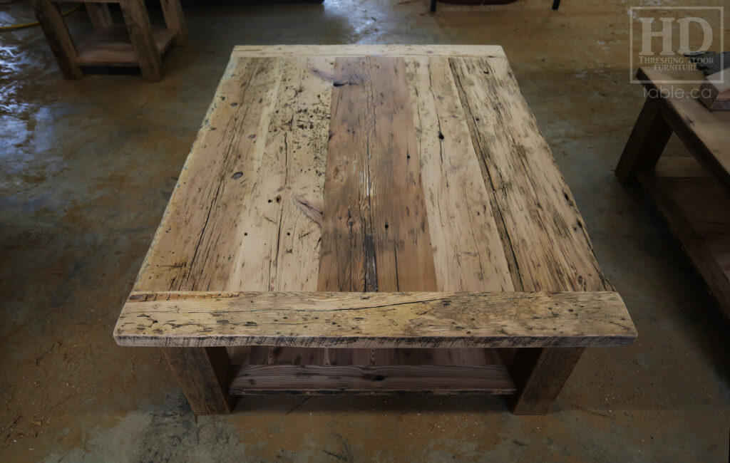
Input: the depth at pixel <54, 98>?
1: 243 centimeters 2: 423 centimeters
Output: 1
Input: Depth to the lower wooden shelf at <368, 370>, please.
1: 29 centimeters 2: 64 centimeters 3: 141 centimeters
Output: 3
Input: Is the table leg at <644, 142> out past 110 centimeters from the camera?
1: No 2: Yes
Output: 2
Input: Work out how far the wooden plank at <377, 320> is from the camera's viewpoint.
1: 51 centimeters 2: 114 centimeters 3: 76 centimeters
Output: 2
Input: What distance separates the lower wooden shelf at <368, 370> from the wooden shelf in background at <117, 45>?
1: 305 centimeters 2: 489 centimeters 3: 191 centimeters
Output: 3
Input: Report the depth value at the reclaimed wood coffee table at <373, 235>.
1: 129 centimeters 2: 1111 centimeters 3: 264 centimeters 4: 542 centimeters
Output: 1
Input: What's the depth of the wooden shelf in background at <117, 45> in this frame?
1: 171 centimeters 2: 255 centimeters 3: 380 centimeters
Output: 2
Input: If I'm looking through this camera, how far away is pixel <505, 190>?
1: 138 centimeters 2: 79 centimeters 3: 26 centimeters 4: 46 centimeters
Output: 1
